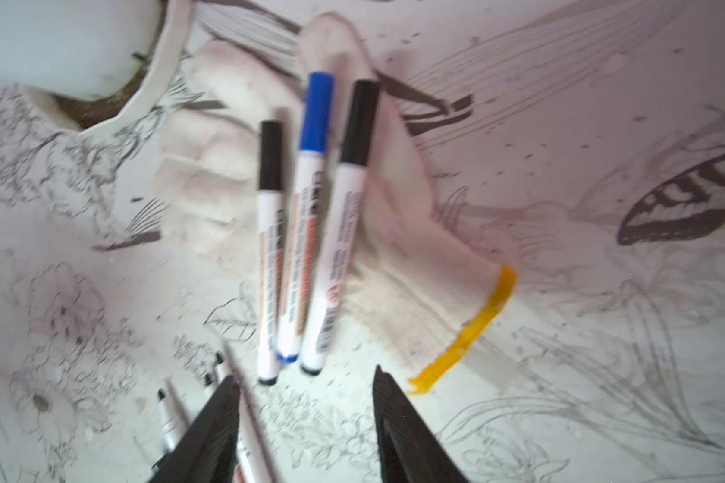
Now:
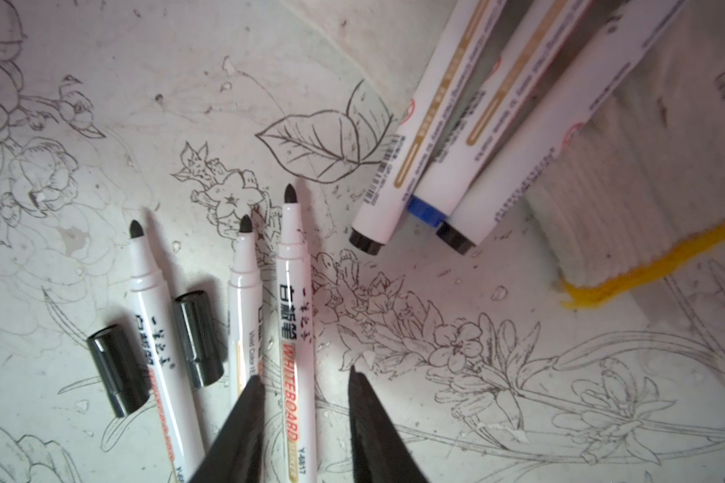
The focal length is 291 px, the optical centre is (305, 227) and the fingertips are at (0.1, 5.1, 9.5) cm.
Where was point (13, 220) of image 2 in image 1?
[115, 398]
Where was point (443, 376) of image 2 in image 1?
[362, 462]
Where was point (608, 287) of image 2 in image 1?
[426, 376]
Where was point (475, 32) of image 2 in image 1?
[264, 253]
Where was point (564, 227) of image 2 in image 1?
[383, 337]
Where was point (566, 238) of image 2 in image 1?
[385, 345]
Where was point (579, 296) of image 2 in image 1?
[416, 385]
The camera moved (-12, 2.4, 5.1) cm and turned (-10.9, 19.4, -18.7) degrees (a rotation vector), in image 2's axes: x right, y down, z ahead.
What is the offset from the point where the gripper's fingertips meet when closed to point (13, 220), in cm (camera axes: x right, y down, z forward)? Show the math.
In image 1: (115, 398)
Lens distortion: small
With the camera's turn undone = (115, 398) rotated by (10.9, -19.4, 18.7) degrees = (-103, 275)
Parallax in x = -103 - 13 = -116 px
Pixels from centre = -103 - 305 = -408 px
Depth = (focal length × move right - pixels from centre × move ahead) / parallax = (291 × (-12) - (-408) × 5.1) / (-116) = (-3492 - (-2080.8)) / (-116) = -1411.2 / (-116) = 12.2 cm
Right of the camera = (x - centre x) × depth / focal length = (13 - 305) × 12.2 / 291 = -12.2 cm
Down from the camera = (y - centre y) × depth / focal length = (220 - 227) × 12.2 / 291 = -0.3 cm
Offset = (right, down, depth) - fingertips = (-12.2, -0.3, 12.2) - (0.1, 5.1, 9.5) = (-12.3, -5.4, 2.7) cm
Would closing now pinch that exact spot? no
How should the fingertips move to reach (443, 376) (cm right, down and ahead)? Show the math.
In image 1: (362, 462)
Lens distortion: small
With the camera's turn undone = (362, 462) rotated by (10.9, -19.4, 18.7) degrees = (200, 378)
Parallax in x = 200 - 443 = -243 px
Pixels from centre = 200 - 305 = -105 px
Depth = (focal length × move right - pixels from centre × move ahead) / parallax = (291 × (-12) - (-105) × 5.1) / (-243) = (-3492 - (-535.5)) / (-243) = -2956.5 / (-243) = 12.2 cm
Right of the camera ≈ 5.7 cm
Down from the camera ≈ 5.8 cm
Offset = (right, down, depth) - fingertips = (5.7, 5.8, 12.2) - (0.1, 5.1, 9.5) = (5.6, 0.7, 2.7) cm
Would closing now pinch that exact spot? no
